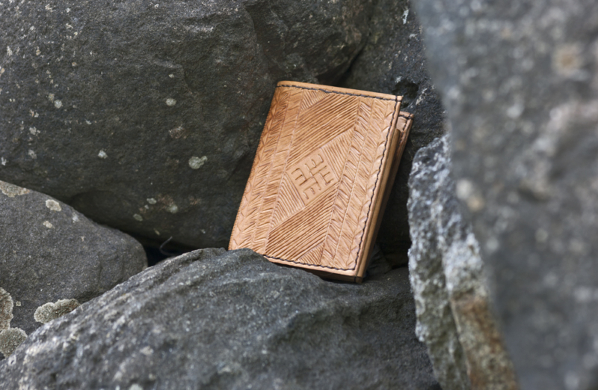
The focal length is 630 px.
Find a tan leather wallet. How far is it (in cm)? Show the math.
Pixel: (321, 177)
Endpoints: (287, 264), (356, 90)
Apparent size = √((356 − 287)² + (264 − 90)²) = 187 px
Actual size ≈ 10.4 cm
Depth = focal length × actual size / apparent size = 630 × 10.4 / 187 = 35.0 cm
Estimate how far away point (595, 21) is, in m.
0.191
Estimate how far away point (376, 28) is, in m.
0.397
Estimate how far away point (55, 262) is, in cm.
34.9
